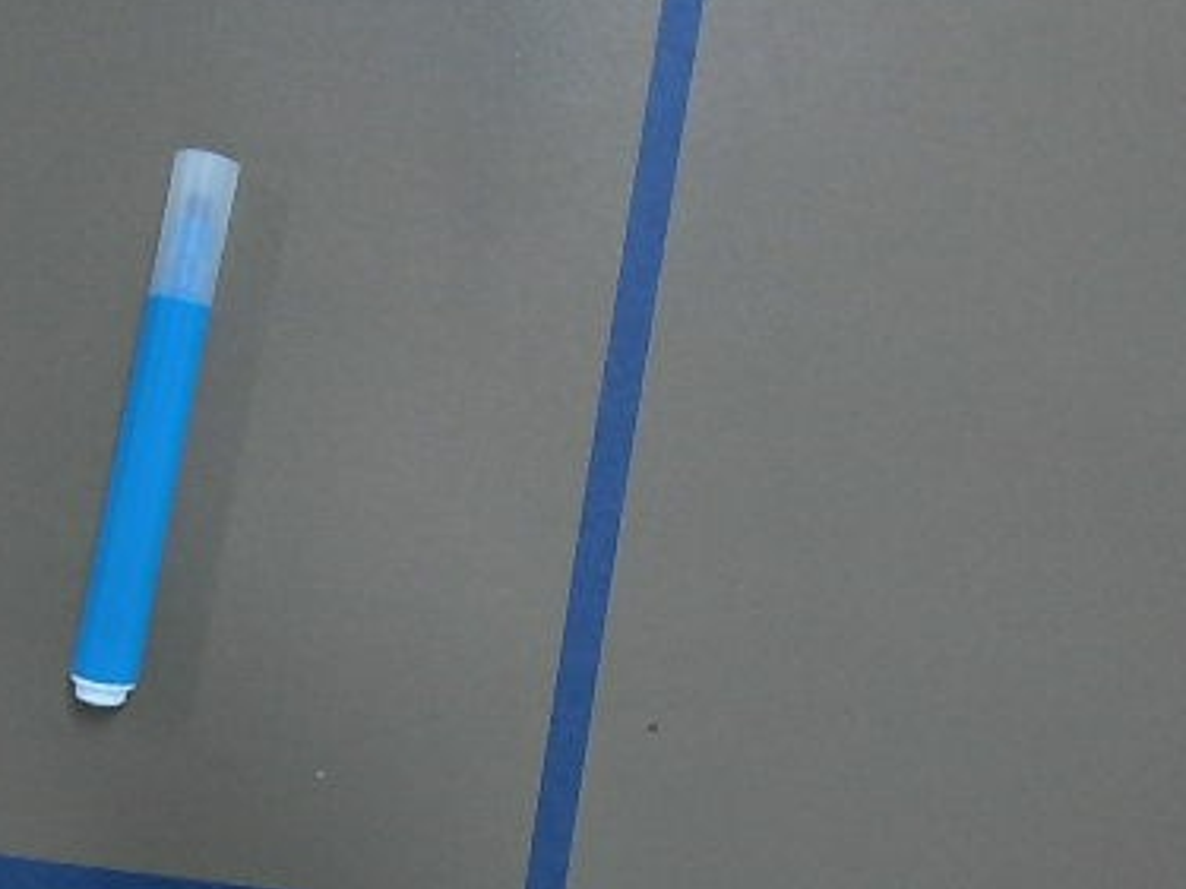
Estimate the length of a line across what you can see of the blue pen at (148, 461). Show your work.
Real size ≈ 13.2 cm
Endpoints: (98, 703), (212, 154)
Apparent size = √((212 − 98)² + (703 − 154)²) = 561 px
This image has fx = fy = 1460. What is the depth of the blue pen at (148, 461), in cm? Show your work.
Distance = focal length × real size / apparent size = 1460 × 13.2 / 561 = 34.4 cm
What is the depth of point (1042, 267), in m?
0.367
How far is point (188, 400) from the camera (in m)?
0.348
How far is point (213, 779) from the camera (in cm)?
35.8
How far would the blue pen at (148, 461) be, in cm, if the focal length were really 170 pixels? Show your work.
Distance = focal length × real size / apparent size = 170 × 13.2 / 561 = 4.0 cm
